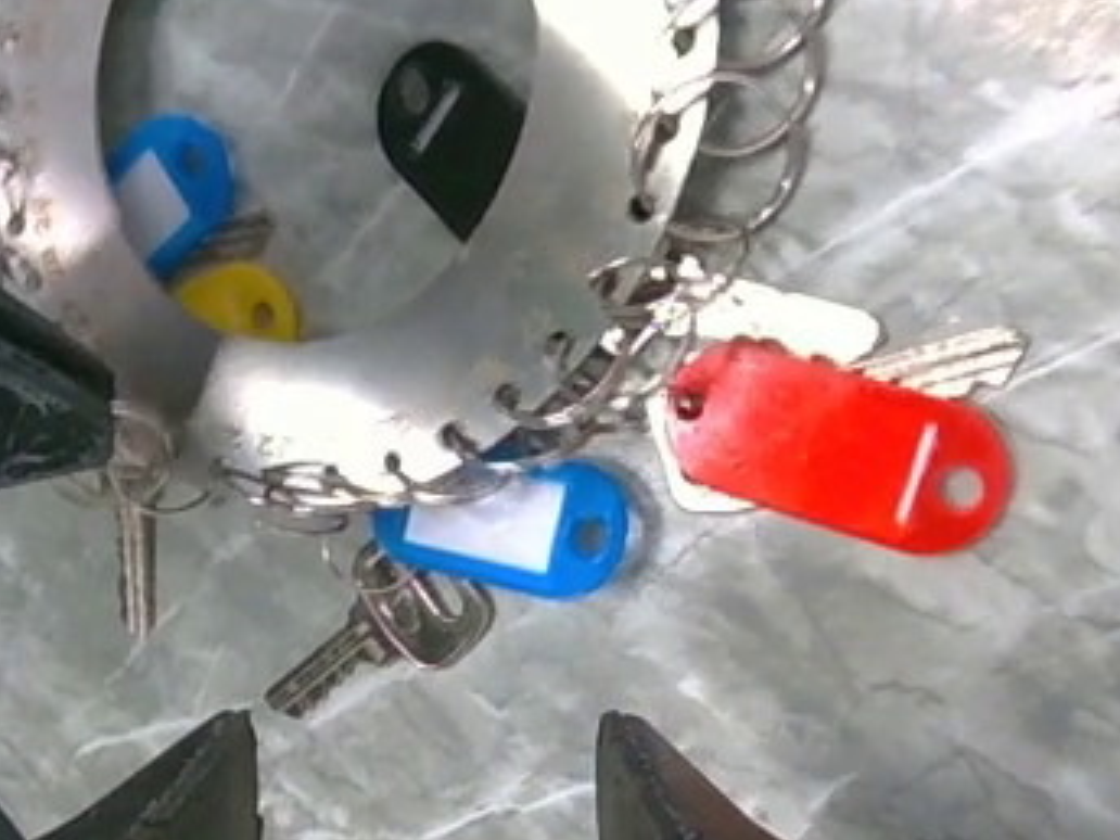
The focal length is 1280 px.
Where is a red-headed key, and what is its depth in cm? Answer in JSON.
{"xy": [893, 467], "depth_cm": 17.3}
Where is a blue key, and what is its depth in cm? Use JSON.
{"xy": [548, 538], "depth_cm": 19.7}
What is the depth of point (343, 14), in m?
0.211
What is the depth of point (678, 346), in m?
0.192
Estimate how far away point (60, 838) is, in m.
0.105
